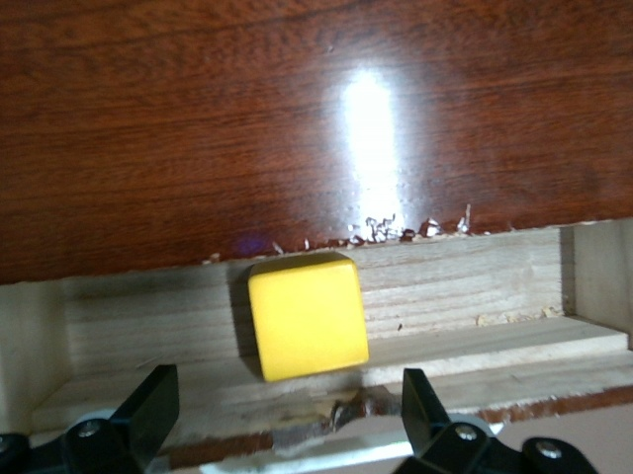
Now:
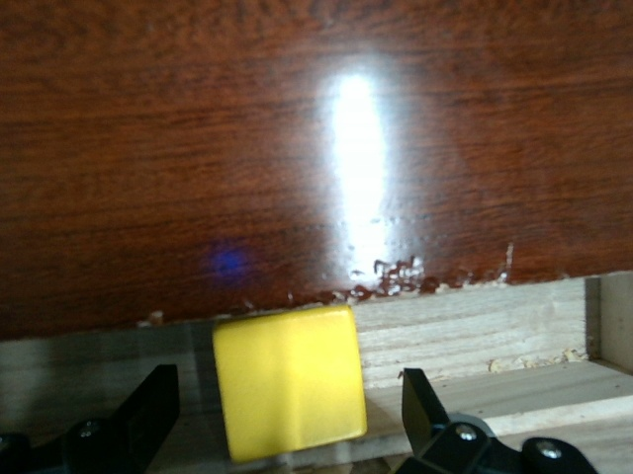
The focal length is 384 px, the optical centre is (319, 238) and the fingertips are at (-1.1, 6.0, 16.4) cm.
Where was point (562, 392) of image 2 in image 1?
[535, 337]
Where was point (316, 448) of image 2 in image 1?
[328, 373]
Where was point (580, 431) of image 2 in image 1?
[546, 365]
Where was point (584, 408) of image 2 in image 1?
[550, 348]
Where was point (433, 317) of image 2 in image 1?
[427, 279]
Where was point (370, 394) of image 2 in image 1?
[374, 342]
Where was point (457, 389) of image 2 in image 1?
[448, 338]
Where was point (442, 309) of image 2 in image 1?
[435, 272]
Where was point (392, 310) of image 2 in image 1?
[392, 273]
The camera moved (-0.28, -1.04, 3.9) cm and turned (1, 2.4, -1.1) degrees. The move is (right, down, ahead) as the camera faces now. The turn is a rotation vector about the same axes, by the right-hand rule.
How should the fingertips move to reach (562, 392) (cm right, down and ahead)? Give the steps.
Match in image 1: (535, 337)
Lens distortion: small
With the camera's turn undone = (535, 337) rotated by (-1, -2.4, 1.1) degrees = (513, 346)
Parallax in x = 513 - 562 = -49 px
Pixels from centre = 513 - 319 = 194 px
Depth = (focal length · move right - pixels from centre · move ahead) / parallax = (384 · (-0.28) - 194 · 3.9) / (-49) = (-107.52 - 756.6) / (-49) = -864.12 / (-49) = 17.6 cm
Right of the camera ≈ 11.3 cm
Down from the camera ≈ 7.2 cm
From the fingertips = (right, down, depth) - fingertips = (11.3, 7.2, 17.6) - (-1.1, 6.0, 16.4) = (12.4, 1.2, 1.2) cm
Between the fingers? no
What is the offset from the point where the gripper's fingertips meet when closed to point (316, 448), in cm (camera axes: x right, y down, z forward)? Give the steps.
Match in image 1: (328, 373)
Lens distortion: small
With the camera's turn undone = (328, 373) rotated by (-1, -2.4, 1.1) degrees = (309, 381)
Parallax in y = 381 - 448 = -67 px
Pixels from centre = 381 - 238 = 143 px
Depth = (focal length · move down - pixels from centre · move ahead) / parallax = (384 · (-1.04) - 143 · 3.9) / (-67) = (-399.36 - 557.7) / (-67) = -957.06 / (-67) = 14.3 cm
Right of the camera = (x - centre x) · depth / focal length = (316 - 319) · 14.3 / 384 = -0.1 cm
Down from the camera = (y - centre y) · depth / focal length = (448 - 238) · 14.3 / 384 = 7.8 cm
From the fingertips = (right, down, depth) - fingertips = (-0.1, 7.8, 14.3) - (-1.1, 6.0, 16.4) = (1.0, 1.8, -2.1) cm
Between the fingers? maybe
